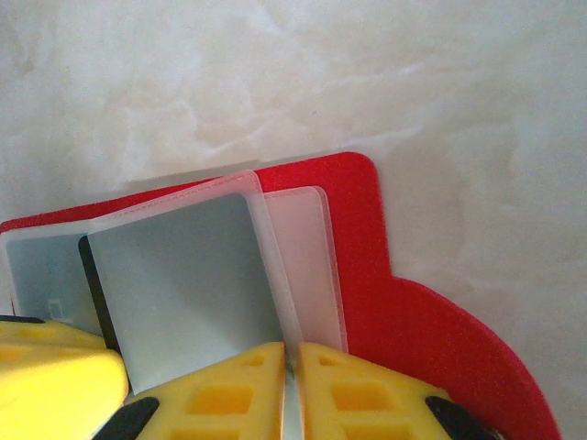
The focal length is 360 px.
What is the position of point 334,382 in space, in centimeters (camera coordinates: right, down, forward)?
(0.8, 3.0, 6.9)

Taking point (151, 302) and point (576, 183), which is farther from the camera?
point (151, 302)

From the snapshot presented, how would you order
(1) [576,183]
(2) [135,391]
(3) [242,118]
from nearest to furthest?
(1) [576,183], (3) [242,118], (2) [135,391]

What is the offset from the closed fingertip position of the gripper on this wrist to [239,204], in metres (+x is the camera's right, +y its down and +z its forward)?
(-0.015, -0.040, 0.000)

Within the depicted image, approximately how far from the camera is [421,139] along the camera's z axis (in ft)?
0.25

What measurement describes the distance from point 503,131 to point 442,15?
2.6 cm

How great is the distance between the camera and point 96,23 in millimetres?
113

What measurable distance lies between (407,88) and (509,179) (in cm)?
2.7

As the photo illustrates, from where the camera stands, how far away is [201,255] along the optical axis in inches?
3.90

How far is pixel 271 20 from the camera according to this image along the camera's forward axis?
0.09 metres

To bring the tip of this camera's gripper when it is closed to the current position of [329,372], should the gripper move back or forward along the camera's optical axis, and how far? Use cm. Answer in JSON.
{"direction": "back", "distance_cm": 2.1}

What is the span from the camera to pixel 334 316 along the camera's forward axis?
0.285ft

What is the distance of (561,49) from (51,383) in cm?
13.4

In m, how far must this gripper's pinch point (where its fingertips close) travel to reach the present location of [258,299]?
0.02

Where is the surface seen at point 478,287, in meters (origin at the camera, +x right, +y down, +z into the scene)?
(0.038, 0.013, 0.074)

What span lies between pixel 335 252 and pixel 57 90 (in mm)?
116

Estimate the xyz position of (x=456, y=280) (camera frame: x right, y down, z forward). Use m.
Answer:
(0.034, 0.012, 0.076)

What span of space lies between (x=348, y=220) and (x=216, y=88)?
5.0cm

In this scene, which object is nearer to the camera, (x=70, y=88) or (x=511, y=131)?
(x=511, y=131)

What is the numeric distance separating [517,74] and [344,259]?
0.165 feet

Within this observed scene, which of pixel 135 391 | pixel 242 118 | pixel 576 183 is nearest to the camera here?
pixel 576 183

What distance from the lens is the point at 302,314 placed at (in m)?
0.09

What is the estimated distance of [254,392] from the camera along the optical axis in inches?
2.62

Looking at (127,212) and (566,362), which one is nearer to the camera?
(566,362)

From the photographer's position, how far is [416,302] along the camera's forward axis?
0.08 m

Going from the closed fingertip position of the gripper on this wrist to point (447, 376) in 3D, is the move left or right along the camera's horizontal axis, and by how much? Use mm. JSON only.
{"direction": "right", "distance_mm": 32}

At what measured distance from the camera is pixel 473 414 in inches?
2.95
